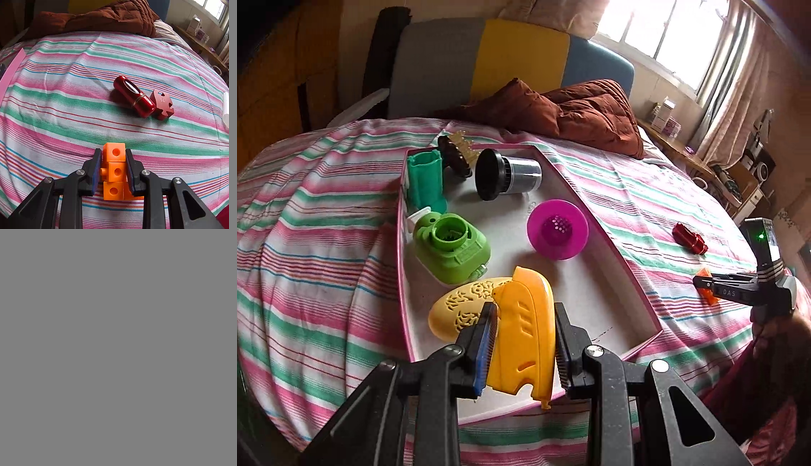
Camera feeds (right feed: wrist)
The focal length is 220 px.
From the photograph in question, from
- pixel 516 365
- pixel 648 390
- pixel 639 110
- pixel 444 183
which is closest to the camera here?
pixel 648 390

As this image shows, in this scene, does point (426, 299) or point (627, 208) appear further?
point (627, 208)

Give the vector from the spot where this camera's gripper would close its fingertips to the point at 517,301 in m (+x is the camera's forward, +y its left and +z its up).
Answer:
(-0.027, 0.002, 0.010)

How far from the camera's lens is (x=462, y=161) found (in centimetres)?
22.5

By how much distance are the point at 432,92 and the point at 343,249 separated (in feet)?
2.881

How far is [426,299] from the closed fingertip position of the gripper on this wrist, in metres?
0.081

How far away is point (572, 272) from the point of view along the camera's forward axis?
20.8cm

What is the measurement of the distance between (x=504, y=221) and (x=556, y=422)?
0.638ft

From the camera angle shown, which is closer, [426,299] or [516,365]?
[516,365]

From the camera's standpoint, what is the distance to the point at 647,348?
0.173 metres

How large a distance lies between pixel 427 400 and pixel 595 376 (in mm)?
56

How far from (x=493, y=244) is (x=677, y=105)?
1.783 meters

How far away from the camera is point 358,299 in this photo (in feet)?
0.446

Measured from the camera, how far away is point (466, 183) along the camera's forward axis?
0.849ft

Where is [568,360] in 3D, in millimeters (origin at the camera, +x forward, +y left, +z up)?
(74, -17, -41)

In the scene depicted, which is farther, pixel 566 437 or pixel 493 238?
pixel 493 238

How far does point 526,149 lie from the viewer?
0.305m

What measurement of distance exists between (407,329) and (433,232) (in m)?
0.073

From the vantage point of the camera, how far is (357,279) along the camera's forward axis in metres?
0.156

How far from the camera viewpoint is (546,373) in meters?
0.085

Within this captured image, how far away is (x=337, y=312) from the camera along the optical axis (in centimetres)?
13.2

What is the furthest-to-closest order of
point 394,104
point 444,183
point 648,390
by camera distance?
point 394,104 → point 444,183 → point 648,390

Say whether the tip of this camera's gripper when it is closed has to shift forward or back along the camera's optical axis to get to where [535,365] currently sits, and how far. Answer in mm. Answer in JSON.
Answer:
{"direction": "back", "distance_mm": 44}

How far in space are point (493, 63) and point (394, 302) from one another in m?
0.954

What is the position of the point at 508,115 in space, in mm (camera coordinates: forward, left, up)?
(376, 27, 267)

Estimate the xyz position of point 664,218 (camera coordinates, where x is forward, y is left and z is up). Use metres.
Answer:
(0.355, -0.271, 0.062)

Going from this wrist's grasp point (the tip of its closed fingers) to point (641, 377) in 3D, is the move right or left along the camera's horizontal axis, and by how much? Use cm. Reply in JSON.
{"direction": "right", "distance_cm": 4.5}
